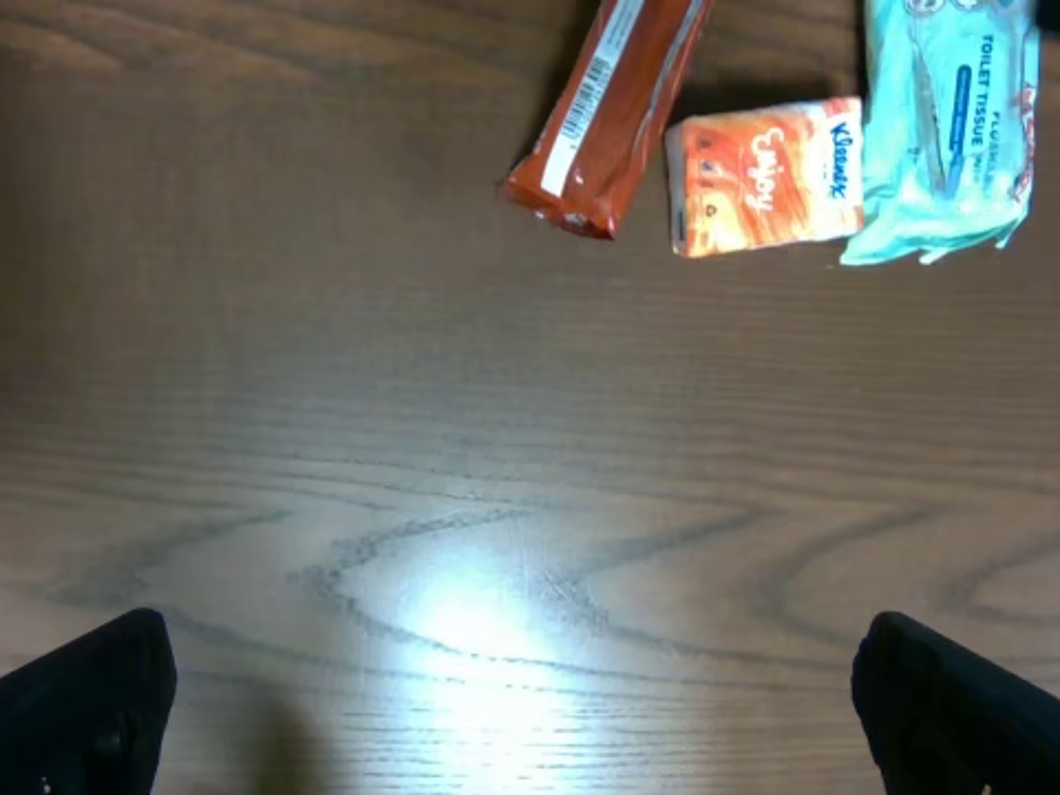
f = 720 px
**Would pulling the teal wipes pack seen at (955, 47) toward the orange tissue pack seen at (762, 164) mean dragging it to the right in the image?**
No.

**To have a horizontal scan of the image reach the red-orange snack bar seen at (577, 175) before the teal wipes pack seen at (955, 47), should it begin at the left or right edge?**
Left.

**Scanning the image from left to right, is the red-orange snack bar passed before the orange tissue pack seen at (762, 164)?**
Yes.

